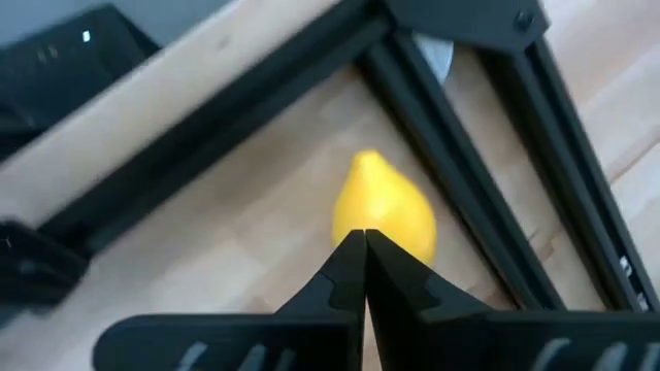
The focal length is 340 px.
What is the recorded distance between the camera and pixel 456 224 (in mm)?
183

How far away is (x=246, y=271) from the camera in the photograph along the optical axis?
0.16 metres

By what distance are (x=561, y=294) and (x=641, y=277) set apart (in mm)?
45

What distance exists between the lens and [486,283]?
196 millimetres

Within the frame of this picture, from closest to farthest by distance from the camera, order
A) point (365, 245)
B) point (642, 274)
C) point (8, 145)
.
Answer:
point (365, 245) < point (8, 145) < point (642, 274)

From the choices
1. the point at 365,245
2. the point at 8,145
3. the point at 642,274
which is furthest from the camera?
the point at 642,274

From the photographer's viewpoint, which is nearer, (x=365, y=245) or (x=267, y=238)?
(x=365, y=245)

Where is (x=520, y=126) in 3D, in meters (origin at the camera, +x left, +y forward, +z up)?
(-0.100, 0.177, 0.033)

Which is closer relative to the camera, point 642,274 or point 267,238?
point 267,238

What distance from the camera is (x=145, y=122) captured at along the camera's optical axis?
0.449 feet

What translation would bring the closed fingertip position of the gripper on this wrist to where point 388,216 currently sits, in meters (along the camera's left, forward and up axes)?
(-0.011, 0.024, 0.007)

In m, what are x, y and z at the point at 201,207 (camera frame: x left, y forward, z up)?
(0.059, 0.148, -0.009)

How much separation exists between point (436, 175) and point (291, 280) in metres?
0.09

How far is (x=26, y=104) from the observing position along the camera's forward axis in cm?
12.4

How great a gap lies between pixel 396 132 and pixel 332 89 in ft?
0.12

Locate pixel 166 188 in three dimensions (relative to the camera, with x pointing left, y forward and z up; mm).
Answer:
(61, 121, 0)

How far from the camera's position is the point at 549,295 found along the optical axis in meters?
0.18

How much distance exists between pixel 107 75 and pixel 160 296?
3.79 inches

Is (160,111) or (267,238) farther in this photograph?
(267,238)

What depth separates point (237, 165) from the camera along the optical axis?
5.87 inches

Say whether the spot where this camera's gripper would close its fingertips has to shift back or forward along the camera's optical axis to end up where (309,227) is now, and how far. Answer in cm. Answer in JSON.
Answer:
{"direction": "forward", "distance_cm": 5.4}

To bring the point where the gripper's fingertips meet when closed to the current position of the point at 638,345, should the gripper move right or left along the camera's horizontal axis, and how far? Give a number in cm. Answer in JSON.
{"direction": "right", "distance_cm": 2.1}

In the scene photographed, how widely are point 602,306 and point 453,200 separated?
0.15m

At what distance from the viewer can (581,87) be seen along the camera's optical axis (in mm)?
188

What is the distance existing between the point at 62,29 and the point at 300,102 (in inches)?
3.62

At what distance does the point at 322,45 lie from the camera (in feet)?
0.42

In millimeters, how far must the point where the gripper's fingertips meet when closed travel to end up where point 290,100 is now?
62
